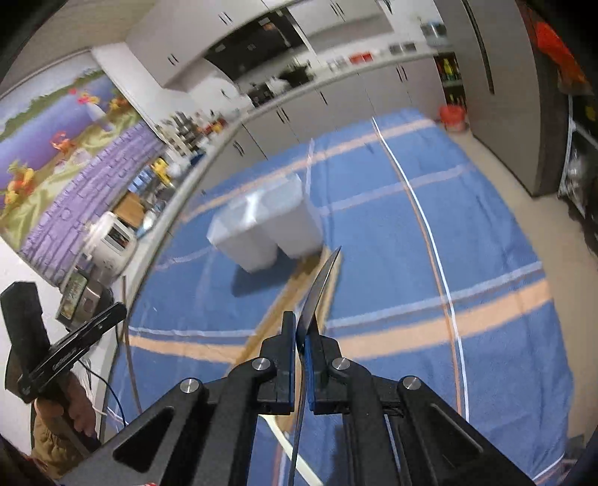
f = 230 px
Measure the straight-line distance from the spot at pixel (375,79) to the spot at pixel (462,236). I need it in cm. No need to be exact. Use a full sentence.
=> Going straight from the spot at pixel (375,79) to the spot at pixel (462,236) covers 202 cm.
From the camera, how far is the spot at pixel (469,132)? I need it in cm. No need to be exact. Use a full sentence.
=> The spot at pixel (469,132) sits 136 cm from the camera.
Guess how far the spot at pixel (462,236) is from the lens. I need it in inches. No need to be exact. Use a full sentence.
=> From where the picture was taken, the spot at pixel (462,236) is about 9 in away.
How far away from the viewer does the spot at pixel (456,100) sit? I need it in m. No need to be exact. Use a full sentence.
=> The range from the camera to the spot at pixel (456,100) is 1.41 m.
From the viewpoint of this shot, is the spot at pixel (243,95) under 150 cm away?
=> no
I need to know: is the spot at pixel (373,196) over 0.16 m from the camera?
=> yes
